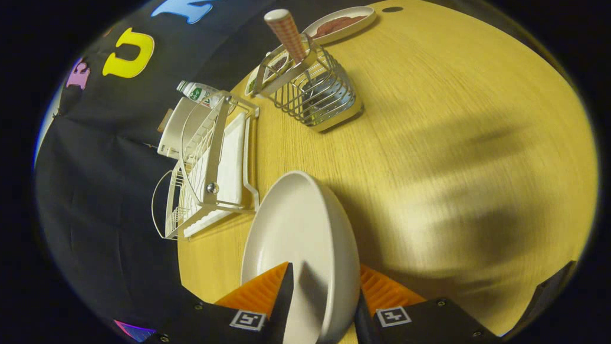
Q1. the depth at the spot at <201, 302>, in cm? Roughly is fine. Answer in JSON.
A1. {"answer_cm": 6}

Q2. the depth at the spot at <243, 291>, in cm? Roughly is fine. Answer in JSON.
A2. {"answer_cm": 9}

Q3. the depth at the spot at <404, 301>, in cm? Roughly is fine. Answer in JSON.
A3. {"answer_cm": 7}

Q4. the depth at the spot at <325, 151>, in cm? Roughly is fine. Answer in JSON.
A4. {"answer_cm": 22}

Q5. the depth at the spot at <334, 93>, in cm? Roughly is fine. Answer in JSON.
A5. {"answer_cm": 20}

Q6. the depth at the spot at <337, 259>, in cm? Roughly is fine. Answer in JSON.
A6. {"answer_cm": 9}

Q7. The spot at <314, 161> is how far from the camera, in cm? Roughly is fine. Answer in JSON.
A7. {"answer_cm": 23}

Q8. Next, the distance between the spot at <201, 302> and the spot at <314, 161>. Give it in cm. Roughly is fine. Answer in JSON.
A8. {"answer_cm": 20}

